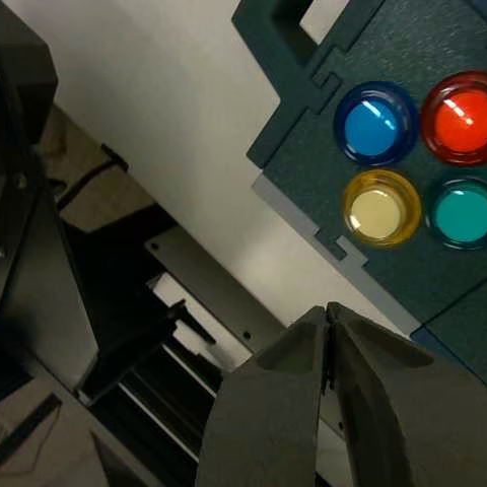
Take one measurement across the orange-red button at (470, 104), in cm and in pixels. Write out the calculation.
Real size ≈ 3.1 cm
Opposite edges: (470, 72), (470, 163)
Size in pixels = 163 - 72 = 91 px
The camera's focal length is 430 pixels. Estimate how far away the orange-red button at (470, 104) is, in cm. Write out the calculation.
Distance = focal length · real size / size in pixels = 430 · 3.1 / 91 = 14.6 cm
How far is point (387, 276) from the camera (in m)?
0.192
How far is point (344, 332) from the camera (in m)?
0.113
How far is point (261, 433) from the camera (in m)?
0.070
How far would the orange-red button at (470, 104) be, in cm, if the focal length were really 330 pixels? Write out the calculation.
Distance = focal length · real size / size in pixels = 330 · 3.1 / 91 = 11.2 cm
